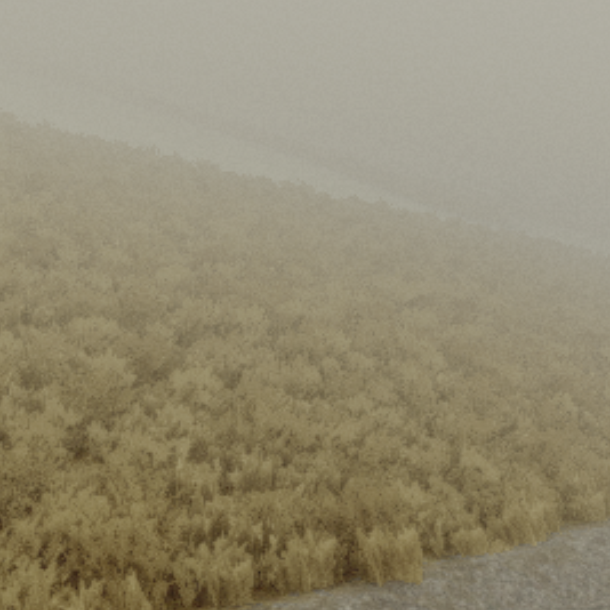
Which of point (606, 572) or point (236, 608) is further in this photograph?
point (606, 572)

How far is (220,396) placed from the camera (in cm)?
921

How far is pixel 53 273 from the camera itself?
479 inches

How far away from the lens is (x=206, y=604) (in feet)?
20.1

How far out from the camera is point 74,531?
5.82 m

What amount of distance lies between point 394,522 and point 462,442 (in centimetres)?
224

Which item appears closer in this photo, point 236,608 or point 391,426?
point 236,608

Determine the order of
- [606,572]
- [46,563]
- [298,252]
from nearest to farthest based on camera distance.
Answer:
[46,563] → [606,572] → [298,252]

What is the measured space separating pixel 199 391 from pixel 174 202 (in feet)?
38.8

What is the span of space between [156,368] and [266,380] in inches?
62.7

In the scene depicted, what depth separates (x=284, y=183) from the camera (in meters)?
31.4

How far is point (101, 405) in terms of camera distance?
831cm

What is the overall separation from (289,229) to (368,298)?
6.75 m

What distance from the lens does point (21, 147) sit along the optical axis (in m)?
23.4

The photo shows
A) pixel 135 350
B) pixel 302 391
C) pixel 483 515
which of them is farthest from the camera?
pixel 302 391

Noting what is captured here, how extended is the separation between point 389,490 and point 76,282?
7.25 meters

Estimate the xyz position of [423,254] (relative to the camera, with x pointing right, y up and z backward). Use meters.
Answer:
(3.99, 1.68, -23.66)

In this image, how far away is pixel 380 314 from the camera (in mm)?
14464

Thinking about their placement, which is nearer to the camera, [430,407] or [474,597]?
[474,597]
